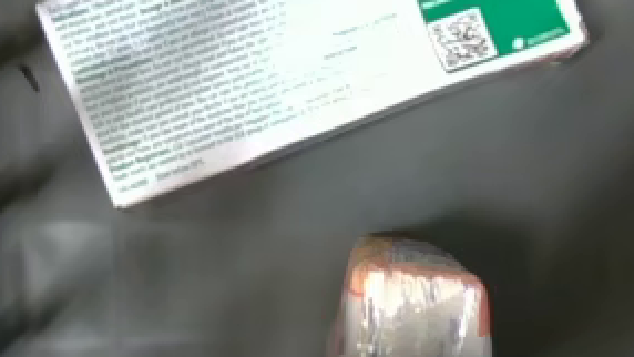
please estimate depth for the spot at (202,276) 7.8 inches
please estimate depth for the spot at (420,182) 7.9 inches
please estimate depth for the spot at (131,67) 6.9 inches
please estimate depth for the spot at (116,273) 7.8 inches
